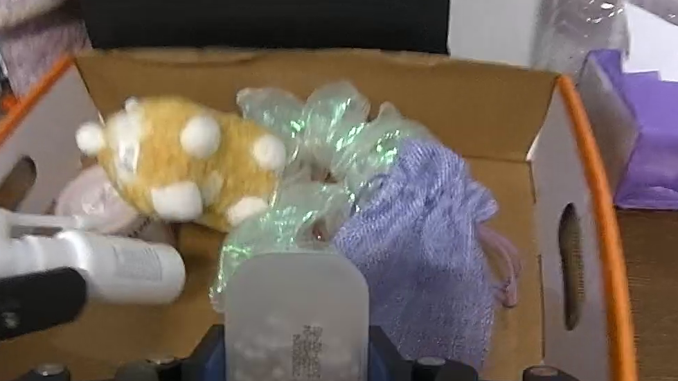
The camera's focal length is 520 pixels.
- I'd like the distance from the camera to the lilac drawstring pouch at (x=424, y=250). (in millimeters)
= 229
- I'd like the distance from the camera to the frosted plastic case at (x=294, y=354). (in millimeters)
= 129
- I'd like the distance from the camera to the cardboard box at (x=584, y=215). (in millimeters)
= 207
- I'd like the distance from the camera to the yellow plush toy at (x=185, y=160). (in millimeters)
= 215
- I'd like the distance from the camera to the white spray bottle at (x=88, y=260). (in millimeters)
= 174
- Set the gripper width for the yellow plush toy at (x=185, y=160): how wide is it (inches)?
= 2.1
